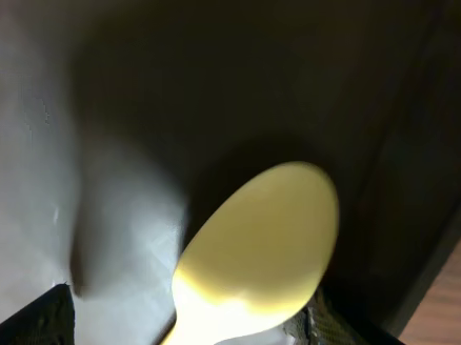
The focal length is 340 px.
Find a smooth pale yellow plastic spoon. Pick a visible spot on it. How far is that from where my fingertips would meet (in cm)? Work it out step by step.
Where the fingertips would meet: at (180, 313), depth ≈ 9.5 cm
Smooth pale yellow plastic spoon: at (258, 252), depth ≈ 7.6 cm
Ahead = object depth - fingertip depth = 7.6 - 9.5 = -1.9 cm
Right of the fingertips ≈ 1.8 cm
Down from the fingertips ≈ -2.0 cm
Distance = √(ahead² + right² + down²) = √((-1.9)² + 1.8² + (-2.0)²) = 3.3 cm
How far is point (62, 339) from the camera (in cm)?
8.7
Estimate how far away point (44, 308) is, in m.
0.077
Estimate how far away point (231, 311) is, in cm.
7.9
